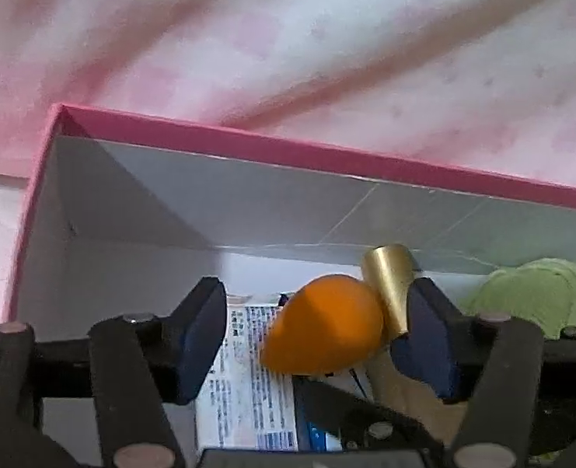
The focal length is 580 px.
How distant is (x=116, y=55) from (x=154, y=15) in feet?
0.062

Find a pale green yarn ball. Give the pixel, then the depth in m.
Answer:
(539, 298), 0.250 m

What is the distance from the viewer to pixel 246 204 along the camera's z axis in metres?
0.228

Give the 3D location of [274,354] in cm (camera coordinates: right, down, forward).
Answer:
(-0.6, 5.0, 23.6)

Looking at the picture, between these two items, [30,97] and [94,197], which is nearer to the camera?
[30,97]

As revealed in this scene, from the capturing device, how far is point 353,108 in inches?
8.76

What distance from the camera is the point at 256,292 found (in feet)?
0.904

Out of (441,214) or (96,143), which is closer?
(96,143)

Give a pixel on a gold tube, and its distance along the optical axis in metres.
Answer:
[389,279], 0.261 metres

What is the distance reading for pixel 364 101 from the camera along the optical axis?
22.1 cm

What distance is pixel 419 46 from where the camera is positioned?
200 mm

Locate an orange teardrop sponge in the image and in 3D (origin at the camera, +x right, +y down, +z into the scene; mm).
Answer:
(325, 322), at (15, 36, 231)

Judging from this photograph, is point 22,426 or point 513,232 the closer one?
point 22,426

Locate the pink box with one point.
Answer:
(321, 155)

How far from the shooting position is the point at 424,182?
21.4 centimetres

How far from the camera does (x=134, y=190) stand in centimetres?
21.6

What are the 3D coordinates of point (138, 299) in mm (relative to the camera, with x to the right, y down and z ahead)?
(-68, 31, 258)

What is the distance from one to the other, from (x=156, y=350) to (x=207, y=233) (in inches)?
5.93

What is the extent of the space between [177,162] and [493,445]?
0.156 metres

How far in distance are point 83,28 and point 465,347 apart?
14.6 cm

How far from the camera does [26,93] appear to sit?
180 mm
